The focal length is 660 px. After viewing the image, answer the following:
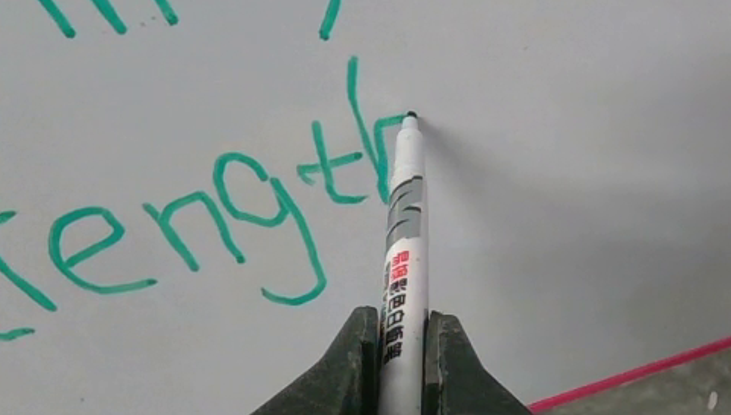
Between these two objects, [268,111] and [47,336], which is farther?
[47,336]

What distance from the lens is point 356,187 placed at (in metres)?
0.210

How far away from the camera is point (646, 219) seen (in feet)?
0.752

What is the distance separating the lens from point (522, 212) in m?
0.221

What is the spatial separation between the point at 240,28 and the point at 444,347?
106 millimetres

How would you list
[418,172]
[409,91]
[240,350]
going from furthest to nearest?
[240,350] > [409,91] > [418,172]

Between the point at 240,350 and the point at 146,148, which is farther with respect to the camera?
the point at 240,350

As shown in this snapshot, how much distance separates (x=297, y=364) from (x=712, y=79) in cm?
17.3

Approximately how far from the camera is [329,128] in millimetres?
198

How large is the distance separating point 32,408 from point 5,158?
98 millimetres

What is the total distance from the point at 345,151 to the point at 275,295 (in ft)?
0.192

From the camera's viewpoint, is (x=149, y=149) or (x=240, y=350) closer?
(x=149, y=149)

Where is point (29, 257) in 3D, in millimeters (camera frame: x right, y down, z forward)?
(-101, 16, 210)

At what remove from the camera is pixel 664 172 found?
219 mm

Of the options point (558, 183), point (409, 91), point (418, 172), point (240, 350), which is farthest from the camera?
point (240, 350)

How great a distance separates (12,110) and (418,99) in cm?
10.9

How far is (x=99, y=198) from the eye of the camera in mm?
202

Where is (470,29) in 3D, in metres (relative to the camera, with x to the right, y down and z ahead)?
(0.030, -0.050, 0.187)

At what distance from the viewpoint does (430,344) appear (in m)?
0.125

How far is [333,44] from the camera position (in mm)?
186

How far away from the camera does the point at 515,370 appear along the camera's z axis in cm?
26.1

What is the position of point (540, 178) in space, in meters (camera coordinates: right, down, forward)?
(0.058, -0.010, 0.215)
